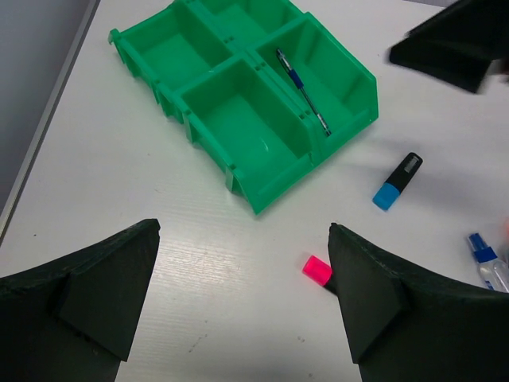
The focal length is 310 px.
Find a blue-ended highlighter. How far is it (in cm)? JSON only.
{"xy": [400, 178], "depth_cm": 44.7}
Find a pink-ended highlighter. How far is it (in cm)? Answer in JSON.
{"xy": [319, 270], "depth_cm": 39.4}
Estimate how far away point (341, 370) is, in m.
0.37
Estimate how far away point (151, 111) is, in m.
0.47
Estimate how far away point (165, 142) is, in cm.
45.3
